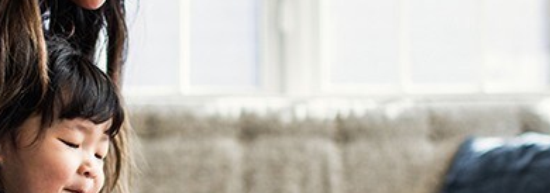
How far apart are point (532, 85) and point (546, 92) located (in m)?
0.06

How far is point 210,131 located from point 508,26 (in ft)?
3.84

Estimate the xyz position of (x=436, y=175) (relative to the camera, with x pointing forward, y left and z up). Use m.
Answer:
(3.04, -0.40, -0.19)

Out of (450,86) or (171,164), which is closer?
(171,164)

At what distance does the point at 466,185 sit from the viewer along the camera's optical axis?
290 cm

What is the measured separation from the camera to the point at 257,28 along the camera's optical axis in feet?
12.1

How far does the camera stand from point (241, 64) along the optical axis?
12.1 feet

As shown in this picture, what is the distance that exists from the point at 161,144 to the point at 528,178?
89cm

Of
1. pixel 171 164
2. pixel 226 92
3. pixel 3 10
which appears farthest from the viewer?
pixel 226 92

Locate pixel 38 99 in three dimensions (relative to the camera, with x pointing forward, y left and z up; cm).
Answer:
(135, 26, 0)

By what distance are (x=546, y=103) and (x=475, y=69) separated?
0.58m

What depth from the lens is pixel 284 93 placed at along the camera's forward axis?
3655mm

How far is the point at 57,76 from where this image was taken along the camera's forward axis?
4.55 feet

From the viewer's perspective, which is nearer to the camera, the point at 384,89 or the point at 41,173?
the point at 41,173

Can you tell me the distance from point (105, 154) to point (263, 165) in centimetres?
153

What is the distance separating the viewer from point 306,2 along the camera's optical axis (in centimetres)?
366

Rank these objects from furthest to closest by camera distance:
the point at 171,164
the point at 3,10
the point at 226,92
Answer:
the point at 226,92 > the point at 171,164 > the point at 3,10

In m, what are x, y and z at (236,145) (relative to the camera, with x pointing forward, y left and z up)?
(3.05, 0.10, -0.12)

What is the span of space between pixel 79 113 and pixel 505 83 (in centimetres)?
255

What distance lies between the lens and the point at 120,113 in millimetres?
1491

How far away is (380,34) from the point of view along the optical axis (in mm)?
3728

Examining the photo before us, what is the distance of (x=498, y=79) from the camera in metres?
3.78
